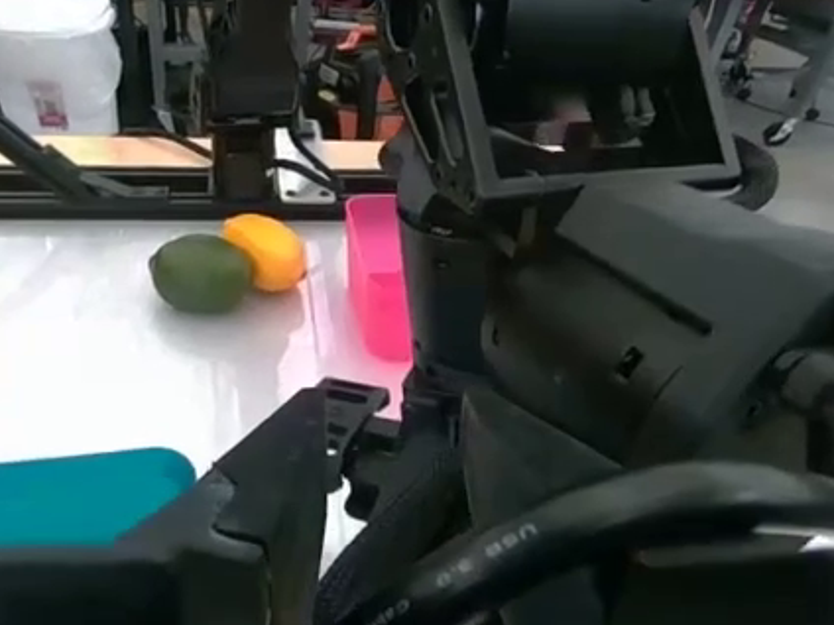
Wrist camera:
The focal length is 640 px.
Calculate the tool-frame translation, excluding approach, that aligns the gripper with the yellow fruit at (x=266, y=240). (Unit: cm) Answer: 6.4 cm to the left, 6.5 cm down
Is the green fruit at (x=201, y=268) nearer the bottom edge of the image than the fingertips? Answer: no
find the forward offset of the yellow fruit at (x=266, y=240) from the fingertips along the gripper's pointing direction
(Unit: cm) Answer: roughly 36.0 cm
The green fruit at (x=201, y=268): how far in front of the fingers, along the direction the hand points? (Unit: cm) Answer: roughly 33.1 cm
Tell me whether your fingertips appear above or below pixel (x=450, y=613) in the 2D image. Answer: above
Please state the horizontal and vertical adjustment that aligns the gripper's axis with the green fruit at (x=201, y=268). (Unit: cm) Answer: 10.7 cm to the left, 7.7 cm down
